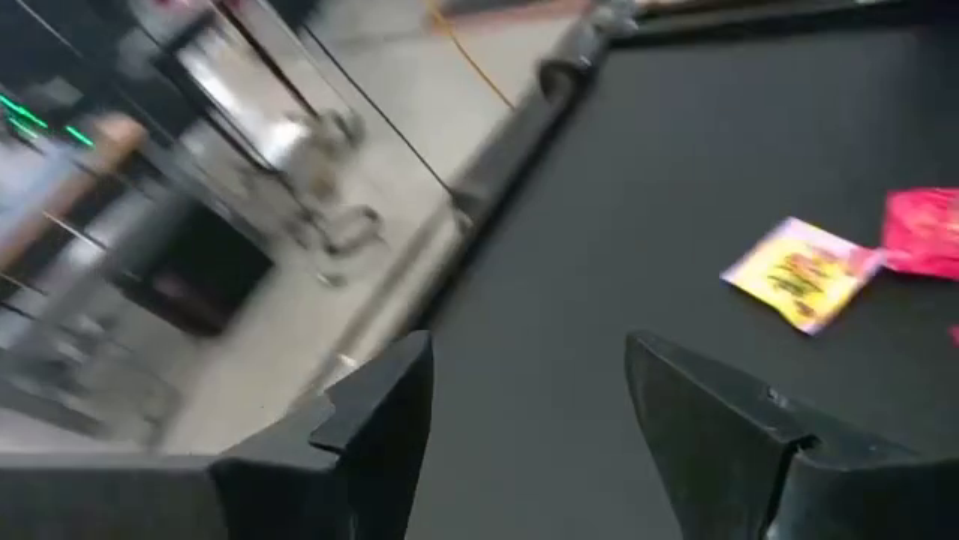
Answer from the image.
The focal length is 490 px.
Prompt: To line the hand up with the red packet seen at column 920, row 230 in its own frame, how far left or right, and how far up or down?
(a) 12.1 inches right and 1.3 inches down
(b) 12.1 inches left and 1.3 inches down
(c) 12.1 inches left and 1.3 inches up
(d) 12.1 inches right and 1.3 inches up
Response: a

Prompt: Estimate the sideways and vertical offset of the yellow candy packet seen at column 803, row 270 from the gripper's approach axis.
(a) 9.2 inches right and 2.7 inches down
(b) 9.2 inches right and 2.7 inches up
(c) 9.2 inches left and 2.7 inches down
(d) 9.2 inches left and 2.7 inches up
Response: a

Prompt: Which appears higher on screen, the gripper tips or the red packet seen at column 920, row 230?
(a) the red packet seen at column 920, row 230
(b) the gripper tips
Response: a

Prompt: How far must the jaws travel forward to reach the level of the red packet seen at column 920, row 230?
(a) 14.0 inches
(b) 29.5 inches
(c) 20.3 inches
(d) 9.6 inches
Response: d

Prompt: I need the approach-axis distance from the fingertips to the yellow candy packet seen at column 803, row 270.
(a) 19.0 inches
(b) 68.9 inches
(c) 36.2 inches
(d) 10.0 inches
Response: d

